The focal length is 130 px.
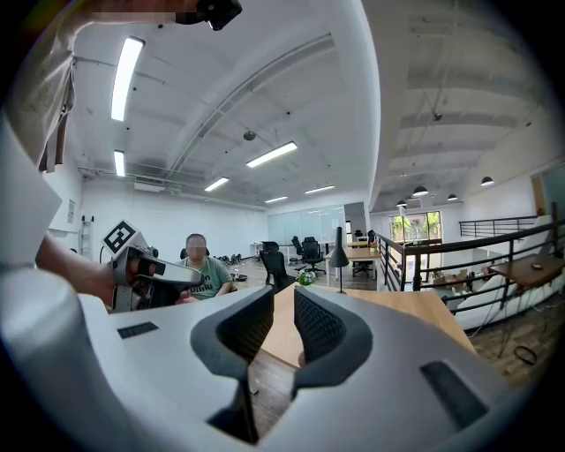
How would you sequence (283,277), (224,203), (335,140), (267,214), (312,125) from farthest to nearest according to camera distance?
(267,214) > (224,203) > (335,140) > (312,125) > (283,277)

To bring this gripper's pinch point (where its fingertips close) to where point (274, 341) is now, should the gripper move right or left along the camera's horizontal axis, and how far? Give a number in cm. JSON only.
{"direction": "left", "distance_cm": 3.1}

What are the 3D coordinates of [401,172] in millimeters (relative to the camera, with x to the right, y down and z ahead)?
(4428, -1871, 3819)

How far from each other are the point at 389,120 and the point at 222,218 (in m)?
6.007

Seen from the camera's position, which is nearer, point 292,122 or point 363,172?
point 292,122

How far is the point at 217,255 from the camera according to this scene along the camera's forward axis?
5020mm

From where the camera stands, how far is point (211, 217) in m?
5.113

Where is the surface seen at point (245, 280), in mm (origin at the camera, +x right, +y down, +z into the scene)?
(-1053, 1633, 3475)

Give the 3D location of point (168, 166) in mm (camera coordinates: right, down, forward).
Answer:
(-3525, -1717, 3117)

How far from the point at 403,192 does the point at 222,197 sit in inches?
323.99

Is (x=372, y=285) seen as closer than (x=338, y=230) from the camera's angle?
No

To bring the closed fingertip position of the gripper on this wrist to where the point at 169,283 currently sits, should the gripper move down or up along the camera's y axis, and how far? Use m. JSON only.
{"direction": "down", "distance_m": 0.042}

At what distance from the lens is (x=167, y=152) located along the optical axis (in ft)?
8.354

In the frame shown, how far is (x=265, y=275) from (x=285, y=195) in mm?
3933

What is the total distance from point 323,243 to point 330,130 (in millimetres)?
4047

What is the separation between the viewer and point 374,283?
2307mm

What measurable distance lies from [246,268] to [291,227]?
275.2 cm

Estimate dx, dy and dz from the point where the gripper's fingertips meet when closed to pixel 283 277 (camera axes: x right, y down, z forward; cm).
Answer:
(1.5, 75.4, 173.7)

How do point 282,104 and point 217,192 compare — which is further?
point 217,192

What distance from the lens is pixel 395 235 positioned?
16.044ft

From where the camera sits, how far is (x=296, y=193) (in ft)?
20.475

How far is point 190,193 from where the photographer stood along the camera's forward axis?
420.7 centimetres

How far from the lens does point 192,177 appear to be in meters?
4.165

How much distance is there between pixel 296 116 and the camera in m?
2.322

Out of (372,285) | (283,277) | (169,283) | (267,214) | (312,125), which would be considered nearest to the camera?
(169,283)

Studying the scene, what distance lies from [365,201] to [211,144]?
5.684m

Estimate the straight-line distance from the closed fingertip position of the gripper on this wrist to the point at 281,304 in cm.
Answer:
90.9
